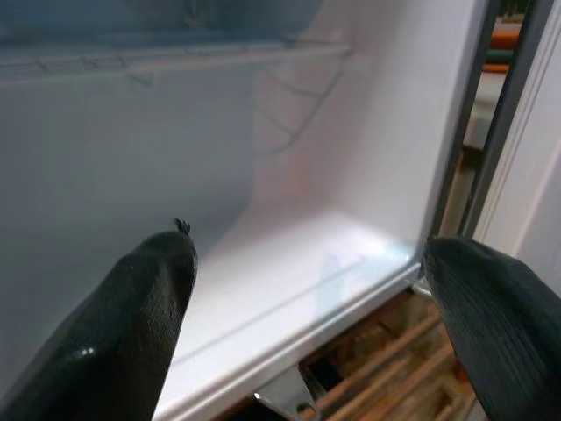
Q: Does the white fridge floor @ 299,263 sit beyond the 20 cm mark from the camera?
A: Yes
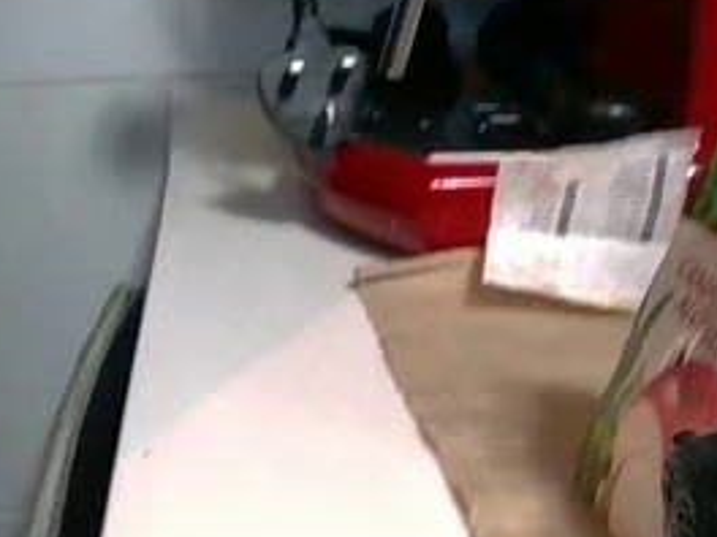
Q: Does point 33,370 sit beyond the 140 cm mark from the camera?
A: No
